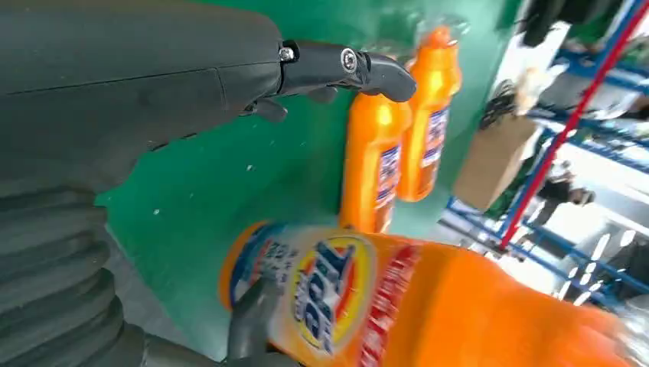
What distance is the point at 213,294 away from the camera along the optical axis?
418mm

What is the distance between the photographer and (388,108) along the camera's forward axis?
37.4cm

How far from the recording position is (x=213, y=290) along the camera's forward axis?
414mm
